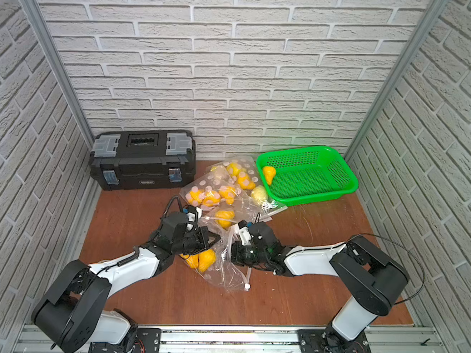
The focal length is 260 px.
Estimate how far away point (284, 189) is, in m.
1.117
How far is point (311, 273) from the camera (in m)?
0.618
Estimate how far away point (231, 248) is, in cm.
81.7
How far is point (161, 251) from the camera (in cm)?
66.6
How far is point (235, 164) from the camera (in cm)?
111.6
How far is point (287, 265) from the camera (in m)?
0.670
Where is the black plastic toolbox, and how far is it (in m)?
(143, 159), 0.984 m
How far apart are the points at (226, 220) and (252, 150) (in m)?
0.449
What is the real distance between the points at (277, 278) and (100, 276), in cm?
61.1
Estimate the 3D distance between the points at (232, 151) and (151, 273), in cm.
76.6
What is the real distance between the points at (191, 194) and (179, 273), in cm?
29.5
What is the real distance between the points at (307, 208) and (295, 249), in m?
0.426
